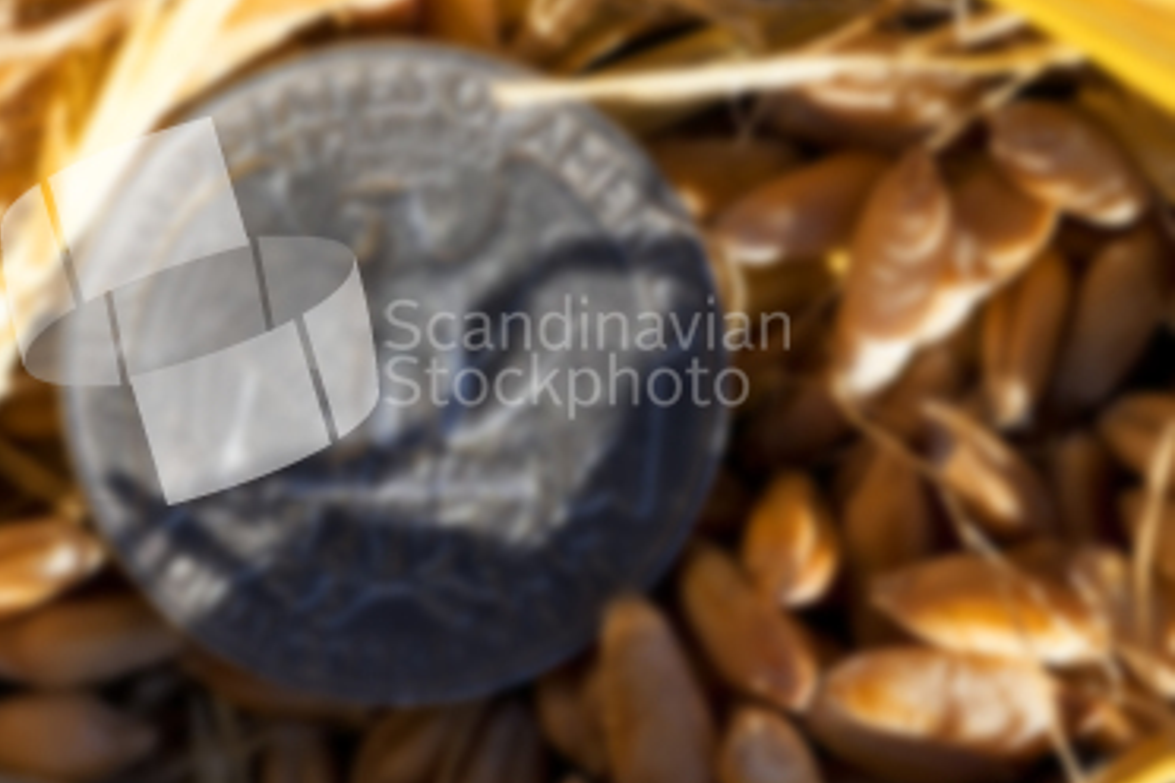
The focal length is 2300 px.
### camera to the dark round coin seen at <469, 386> distance pls
The depth is 83 mm.

### I'd like the distance from the camera to the brown grain kernel seen at <936, 718>.
80 mm or so.

### Could you tell me how far apart the spot at pixel <292, 336> and the brown grain kernel seen at <936, 718> really are?
Roughly 26 mm.

### Tell me the distance from the viewpoint to the spot at pixel <734, 1>.
The camera is 83 mm from the spot at pixel <734, 1>.

### distance the dark round coin seen at <469, 386> and the spot at pixel <734, 1>
Somewhere around 17 mm.

